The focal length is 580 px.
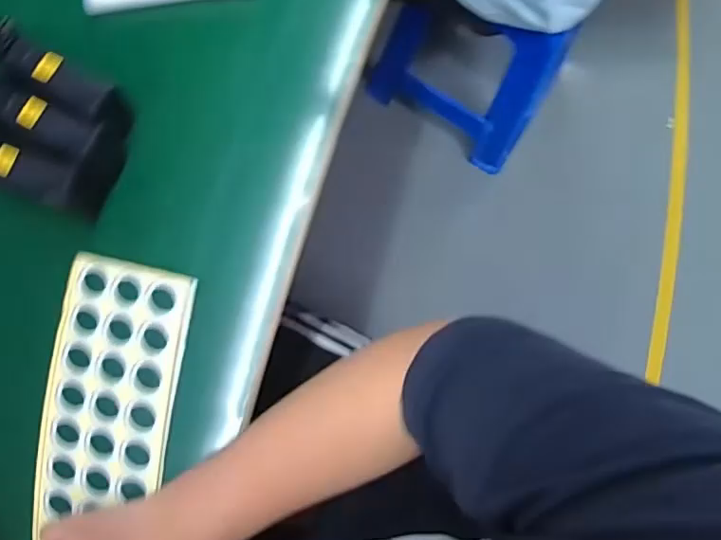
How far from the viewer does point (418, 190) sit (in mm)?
1229

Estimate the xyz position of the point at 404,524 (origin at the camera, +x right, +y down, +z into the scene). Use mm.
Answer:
(33, 222, 469)

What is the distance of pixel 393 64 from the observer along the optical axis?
1163mm

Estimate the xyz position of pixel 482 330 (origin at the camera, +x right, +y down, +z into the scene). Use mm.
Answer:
(70, 36, 333)

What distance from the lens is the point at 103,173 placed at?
426mm

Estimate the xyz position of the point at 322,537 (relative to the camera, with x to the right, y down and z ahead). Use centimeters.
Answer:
(-4.1, 25.6, 51.3)

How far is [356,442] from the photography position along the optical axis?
1.135 ft

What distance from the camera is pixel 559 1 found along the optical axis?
67.8 centimetres

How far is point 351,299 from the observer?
1.19 metres

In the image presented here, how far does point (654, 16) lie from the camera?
1326 mm

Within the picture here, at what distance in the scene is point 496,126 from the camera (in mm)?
1097

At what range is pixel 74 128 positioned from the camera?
1.294 ft
